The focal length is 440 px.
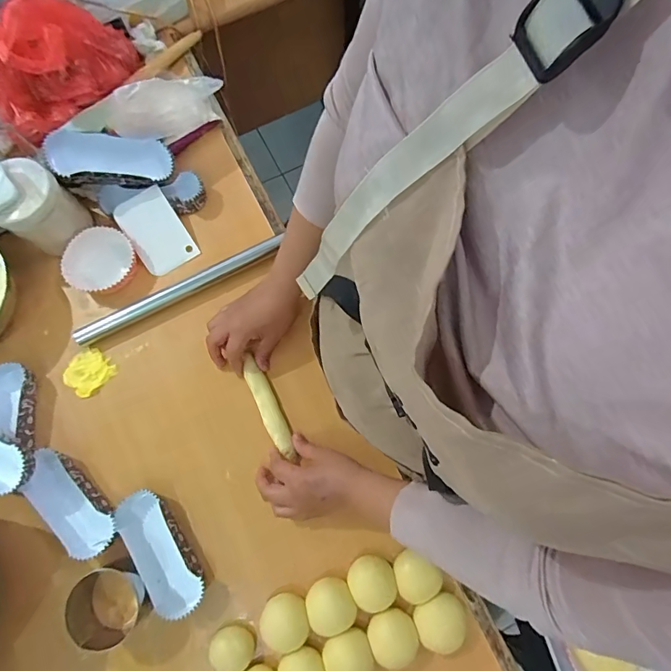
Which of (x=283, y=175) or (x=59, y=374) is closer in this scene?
(x=59, y=374)

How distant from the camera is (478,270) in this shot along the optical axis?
0.210m

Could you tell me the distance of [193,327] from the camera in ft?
1.982

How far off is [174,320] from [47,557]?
32.6 centimetres

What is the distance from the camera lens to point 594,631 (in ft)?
0.848

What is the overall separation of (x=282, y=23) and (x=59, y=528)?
3.481 ft

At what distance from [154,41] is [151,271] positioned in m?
0.379

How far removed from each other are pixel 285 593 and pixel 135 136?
61.1 cm

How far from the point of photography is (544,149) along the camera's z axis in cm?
18.5

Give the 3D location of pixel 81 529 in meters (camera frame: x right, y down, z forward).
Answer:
(-0.312, 0.239, 0.537)

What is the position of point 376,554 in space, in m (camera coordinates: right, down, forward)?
(0.050, 0.264, 0.525)

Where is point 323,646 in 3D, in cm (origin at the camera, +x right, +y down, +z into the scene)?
(-1.4, 35.4, 49.6)

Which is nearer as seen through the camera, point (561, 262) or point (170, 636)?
point (561, 262)

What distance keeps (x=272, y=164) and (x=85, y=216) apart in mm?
879

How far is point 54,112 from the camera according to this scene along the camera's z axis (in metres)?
0.633

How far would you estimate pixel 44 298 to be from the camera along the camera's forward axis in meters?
0.608

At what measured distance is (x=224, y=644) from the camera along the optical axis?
19.56 inches

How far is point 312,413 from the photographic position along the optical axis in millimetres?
586

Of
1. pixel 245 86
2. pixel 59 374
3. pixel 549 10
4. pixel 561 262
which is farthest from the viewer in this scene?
pixel 245 86

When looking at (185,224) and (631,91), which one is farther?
(185,224)

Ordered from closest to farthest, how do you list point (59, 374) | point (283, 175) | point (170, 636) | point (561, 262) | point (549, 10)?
1. point (549, 10)
2. point (561, 262)
3. point (170, 636)
4. point (59, 374)
5. point (283, 175)

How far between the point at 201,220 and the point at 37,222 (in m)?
0.201

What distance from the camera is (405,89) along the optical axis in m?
0.211
